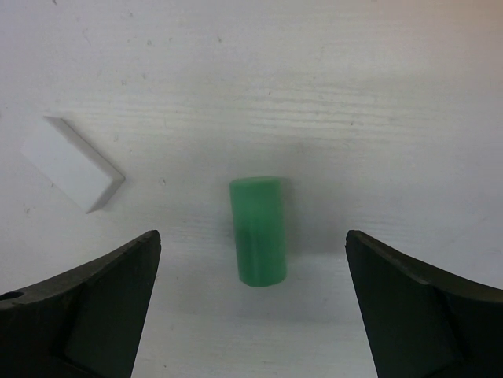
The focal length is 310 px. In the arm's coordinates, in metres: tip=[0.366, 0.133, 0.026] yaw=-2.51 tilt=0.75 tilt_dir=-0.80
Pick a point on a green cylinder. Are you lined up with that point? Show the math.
Green cylinder: pixel (255, 196)
Where the gripper would land if it went straight down: (259, 222)
Error right in the picture ≈ -0.002 m
Error up in the picture ≈ 0.015 m
Picture right, in the arm's axes = (cos(yaw), sin(yaw)) = (cos(-2.51), sin(-2.51)) = (-0.807, -0.590)
Picture up, in the arm's axes = (-sin(yaw), cos(yaw)) = (0.590, -0.807)
Move = error right × picture right + error up × picture up = -0.002 × (-0.807, -0.590) + 0.015 × (0.590, -0.807) = (0.010, -0.011) m
Goal = tip + move = (0.366, 0.133) + (0.010, -0.011) = (0.376, 0.122) m
Distance to move = √(0.010² + (-0.011)²) = 0.015 m
Lined up (within 0.02 m)? 0.015 < 0.02, so yes
